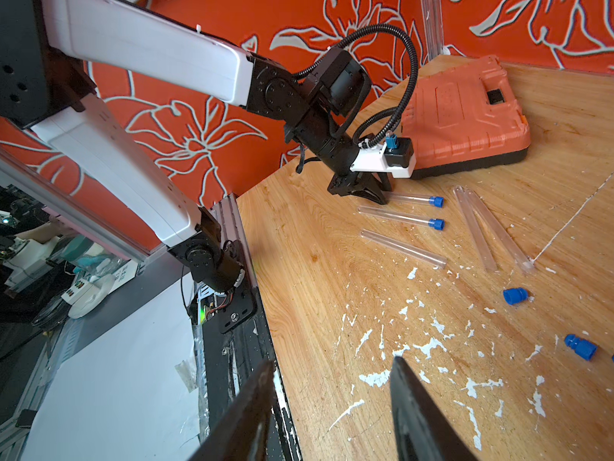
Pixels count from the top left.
If the gripper stays where it is, which is closer to its fingertips, the orange case at (467,133) or the test tube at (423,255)? -> the test tube
Hey, can you tell me whether the blue stopper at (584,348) is closer to the camera or farther from it than the test tube? -> closer
To get to the blue stopper, must the orange case at (467,133) move right or left in the picture? -> right
Judging by the image, which way, down or up, should the orange case at (467,133) go to reach the blue stopper? -> down
